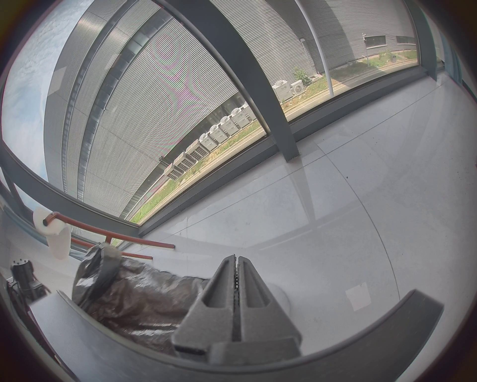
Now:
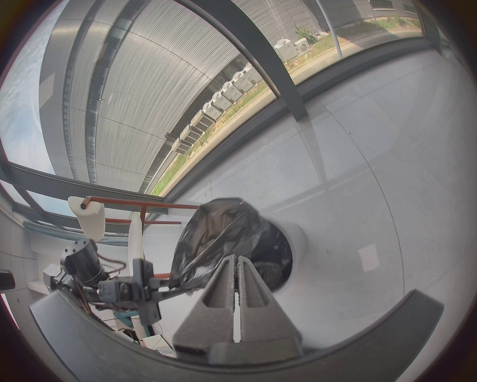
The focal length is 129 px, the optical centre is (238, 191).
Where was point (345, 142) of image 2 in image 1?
[342, 189]
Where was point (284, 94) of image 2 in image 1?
[274, 132]
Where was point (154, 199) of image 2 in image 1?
[130, 226]
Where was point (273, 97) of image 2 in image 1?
[264, 133]
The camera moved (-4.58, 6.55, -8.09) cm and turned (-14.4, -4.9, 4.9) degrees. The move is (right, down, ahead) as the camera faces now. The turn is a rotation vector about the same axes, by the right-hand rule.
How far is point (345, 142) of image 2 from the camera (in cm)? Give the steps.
Same point in image 1: (342, 189)
Lens distortion: too large to triangulate
Depth by eye: about 38.0 cm
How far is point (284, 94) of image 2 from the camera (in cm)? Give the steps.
Same point in image 1: (274, 132)
Lens distortion: too large to triangulate
Depth by eye: about 39.6 cm
